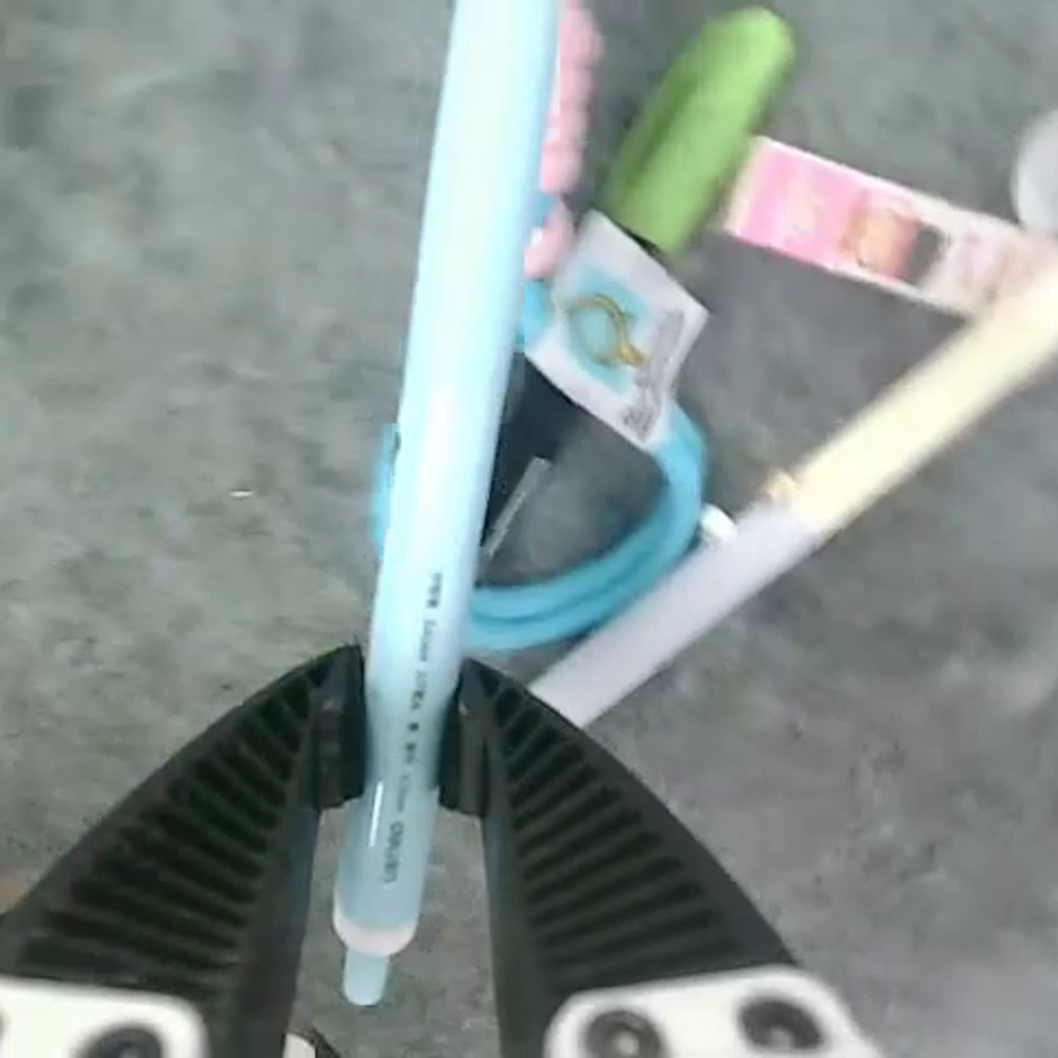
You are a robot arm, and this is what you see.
If the green marker at <699, 113> and the cream pen at <876, 455> traded places, would the green marker at <699, 113> end up to the left or right of the cream pen at <876, 455>?

Right

If my eyes are on the green marker at <699, 113> and I'm where the camera is, should I glance right or left to spot the light blue pen at <459, 419>?

Left

If the pink tag at <854, 221> drifted to the left in the image, would it gain clearance from the light blue pen at <459, 419>?

No

Which vertical rule-of-thirds line is the cream pen at <876, 455> nearer to: left or right?

Right

Would the pink tag at <854, 221> have a smaller row number than the cream pen at <876, 455> in an image array where row 0 is the top?

Yes

